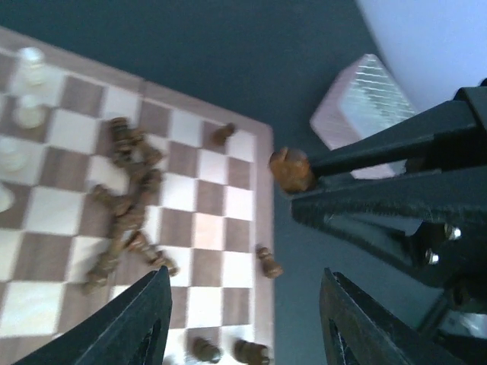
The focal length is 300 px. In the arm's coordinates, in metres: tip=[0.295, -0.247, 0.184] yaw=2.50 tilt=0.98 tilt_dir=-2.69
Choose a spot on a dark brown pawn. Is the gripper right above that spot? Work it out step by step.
Dark brown pawn: pixel (221, 136)
Spot straight below the gripper: (130, 295)
Gap right in the image ≈ 0.058 m
Gap up in the image ≈ 0.141 m
Image right, in the arm's axes = (cos(yaw), sin(yaw)) = (cos(2.50), sin(2.50)) = (-0.801, 0.598)
Image up, in the arm's axes = (-sin(yaw), cos(yaw)) = (-0.598, -0.801)
Move = gap right × image right + gap up × image up = 0.058 × (-0.801, 0.598) + 0.141 × (-0.598, -0.801) = (-0.131, -0.078) m
Target = tip + move = (0.295, -0.247) + (-0.131, -0.078) = (0.164, -0.325) m
Length of the move = √((-0.131)² + (-0.078)²) = 0.152 m
Lined up (within 0.02 m)? 0.152 ≥ 0.02, so no
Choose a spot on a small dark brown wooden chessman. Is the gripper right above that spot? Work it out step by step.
Small dark brown wooden chessman: pixel (272, 270)
Spot straight below the gripper: (130, 295)
Gap right in the image ≈ 0.125 m
Gap up in the image ≈ 0.025 m
Image right, in the arm's axes = (cos(yaw), sin(yaw)) = (cos(2.50), sin(2.50)) = (-0.801, 0.598)
Image up, in the arm's axes = (-sin(yaw), cos(yaw)) = (-0.598, -0.801)
Move = gap right × image right + gap up × image up = 0.125 × (-0.801, 0.598) + 0.025 × (-0.598, -0.801) = (-0.115, 0.055) m
Target = tip + move = (0.295, -0.247) + (-0.115, 0.055) = (0.180, -0.192) m
Length of the move = √((-0.115)² + 0.055²) = 0.127 m
Lined up (within 0.02 m)? 0.127 ≥ 0.02, so no
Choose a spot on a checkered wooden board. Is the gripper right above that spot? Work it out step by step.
Checkered wooden board: pixel (200, 214)
Spot straight below the gripper: (130, 295)
Gap right in the image ≈ 0.050 m
Gap up in the image ≈ 0.067 m
Image right, in the arm's axes = (cos(yaw), sin(yaw)) = (cos(2.50), sin(2.50)) = (-0.801, 0.598)
Image up, in the arm's axes = (-sin(yaw), cos(yaw)) = (-0.598, -0.801)
Move = gap right × image right + gap up × image up = 0.050 × (-0.801, 0.598) + 0.067 × (-0.598, -0.801) = (-0.080, -0.024) m
Target = tip + move = (0.295, -0.247) + (-0.080, -0.024) = (0.215, -0.271) m
Length of the move = √((-0.080)² + (-0.024)²) = 0.084 m
Lined up (within 0.02 m)? 0.084 ≥ 0.02, so no
